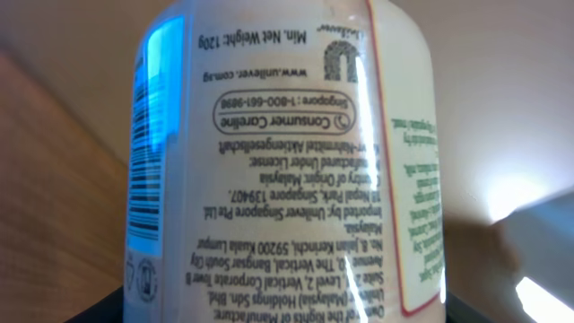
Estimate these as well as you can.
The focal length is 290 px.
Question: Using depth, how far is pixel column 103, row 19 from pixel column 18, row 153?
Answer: 0.119 m.

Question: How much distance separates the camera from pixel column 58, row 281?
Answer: 0.249 m.

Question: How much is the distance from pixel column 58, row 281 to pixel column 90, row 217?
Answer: 0.065 m.

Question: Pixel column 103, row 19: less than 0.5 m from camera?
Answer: Yes.

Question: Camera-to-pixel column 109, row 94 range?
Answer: 0.253 m.

